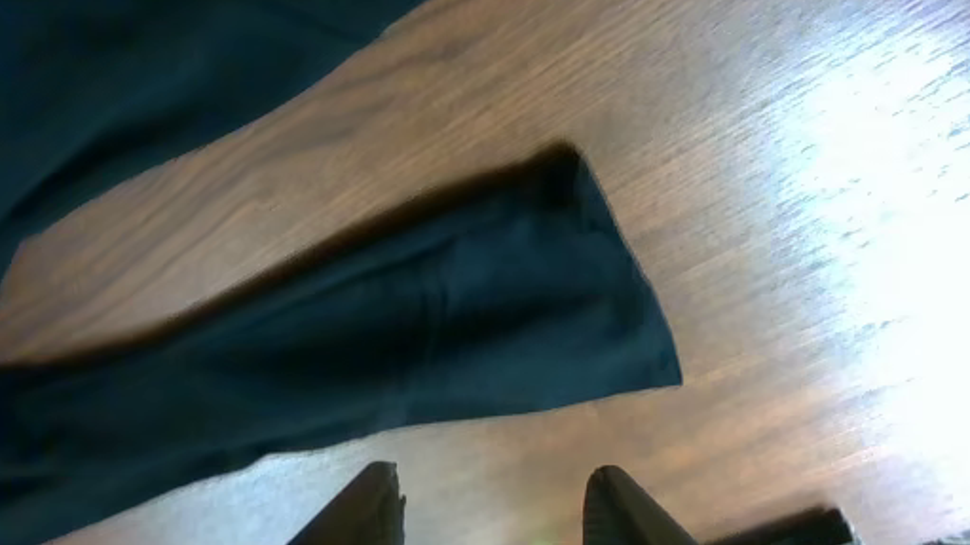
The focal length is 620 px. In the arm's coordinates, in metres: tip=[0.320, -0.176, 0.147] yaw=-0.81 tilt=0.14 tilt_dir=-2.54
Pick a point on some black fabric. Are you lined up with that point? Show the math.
Black fabric: at (93, 46)
Going straight down, the gripper lands at: (504, 136)
Offset right in the image ≈ -0.142 m
Offset up in the image ≈ 0.030 m
Image right, in the arm's axes = (cos(yaw), sin(yaw)) = (cos(-0.81), sin(-0.81)) = (0.689, -0.724)
Image up, in the arm's axes = (-sin(yaw), cos(yaw)) = (0.724, 0.689)
Move = offset right × image right + offset up × image up = -0.142 × (0.689, -0.724) + 0.030 × (0.724, 0.689) = (-0.076, 0.123) m
New position = tip + move = (0.320, -0.176) + (-0.076, 0.123) = (0.244, -0.053) m
Distance to move = √((-0.076)² + 0.123²) = 0.145 m
Lined up (within 0.02 m)? 0.145 ≥ 0.02, so no
